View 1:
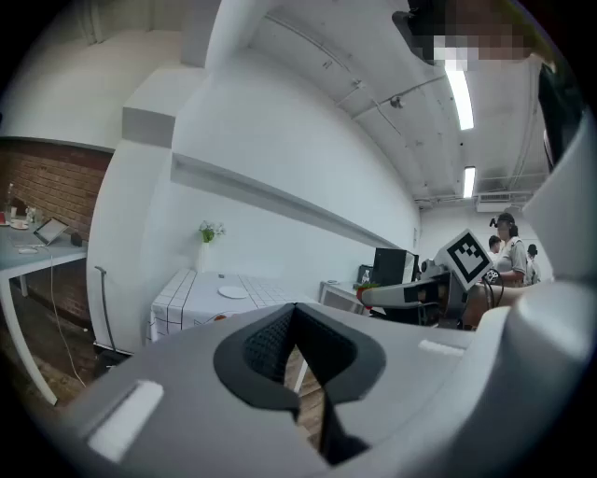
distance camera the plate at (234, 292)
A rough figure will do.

Estimated at 26 inches.

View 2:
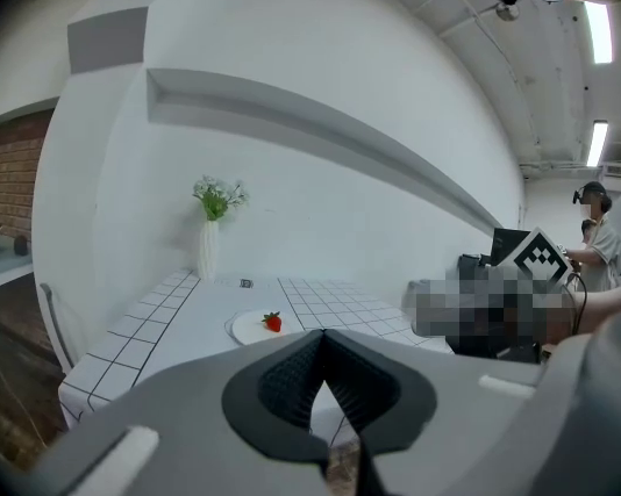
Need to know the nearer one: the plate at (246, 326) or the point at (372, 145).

Looks like the plate at (246, 326).

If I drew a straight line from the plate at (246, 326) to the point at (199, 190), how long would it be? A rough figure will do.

About 16 inches.

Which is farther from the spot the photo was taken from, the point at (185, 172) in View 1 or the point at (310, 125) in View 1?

It's the point at (310, 125) in View 1.

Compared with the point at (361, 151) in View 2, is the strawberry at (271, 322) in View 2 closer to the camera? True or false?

true

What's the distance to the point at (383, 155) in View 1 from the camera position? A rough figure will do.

84 inches from the camera.

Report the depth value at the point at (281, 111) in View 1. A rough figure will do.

It's about 41 inches away.

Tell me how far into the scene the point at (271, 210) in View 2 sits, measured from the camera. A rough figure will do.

The point at (271, 210) in View 2 sits about 28 inches away.

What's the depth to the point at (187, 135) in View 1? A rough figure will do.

26 inches or so.

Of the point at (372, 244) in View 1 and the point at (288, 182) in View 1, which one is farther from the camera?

The point at (372, 244) in View 1 lies farther out.

